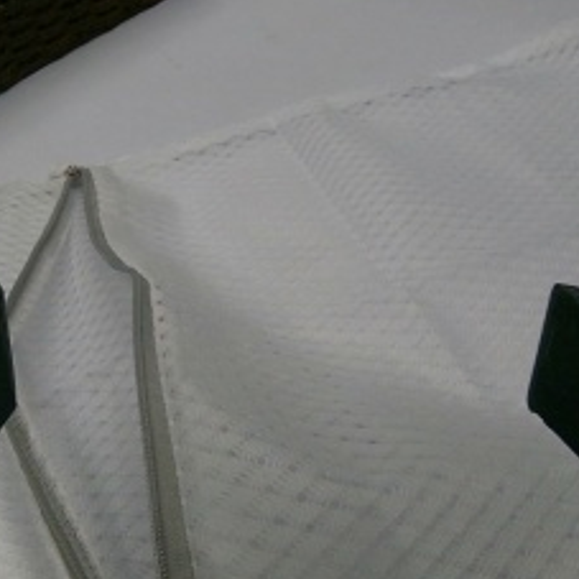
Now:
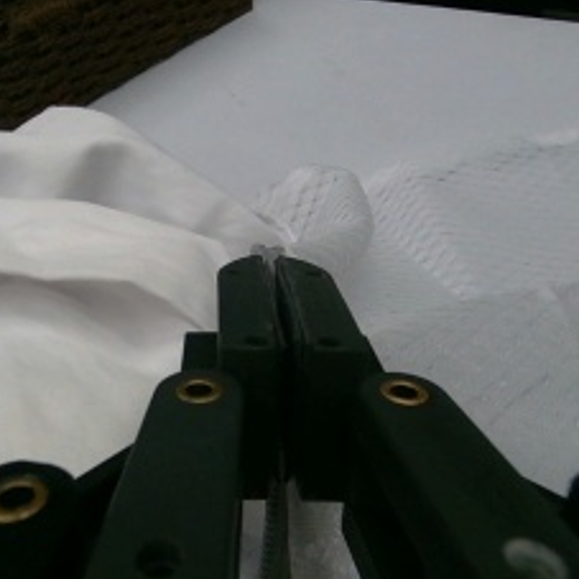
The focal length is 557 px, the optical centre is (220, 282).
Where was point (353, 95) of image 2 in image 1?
[283, 55]
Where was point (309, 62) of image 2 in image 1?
[244, 28]
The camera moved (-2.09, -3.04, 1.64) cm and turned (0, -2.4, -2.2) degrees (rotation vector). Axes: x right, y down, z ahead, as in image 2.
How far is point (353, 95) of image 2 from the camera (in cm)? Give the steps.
Same point in image 1: (283, 55)
Lens distortion: small
With the camera's turn undone = (283, 55) rotated by (0, 2.4, 2.2) degrees = (315, 57)
Shift in x = 315 - 353 = -38 px
Pixels from centre = 315 - 220 = 95 px
Depth = (focal length · move right - pixels from centre · move ahead) / shift = (557 · (-2.09) - 95 · 1.64) / (-38) = (-1164.13 - 155.8) / (-38) = -1319.93 / (-38) = 34.7 cm
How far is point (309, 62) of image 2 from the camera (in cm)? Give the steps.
Same point in image 1: (244, 28)
Lens distortion: small
With the camera's turn undone = (244, 28) rotated by (0, 2.4, 2.2) degrees = (277, 29)
Shift in y = 29 - 62 = -33 px
Pixels from centre = 29 - 282 = -253 px
Depth = (focal length · move down - pixels from centre · move ahead) / shift = (557 · (-3.04) - (-253) · 1.64) / (-33) = (-1693.28 - (-414.92)) / (-33) = -1278.36 / (-33) = 38.7 cm
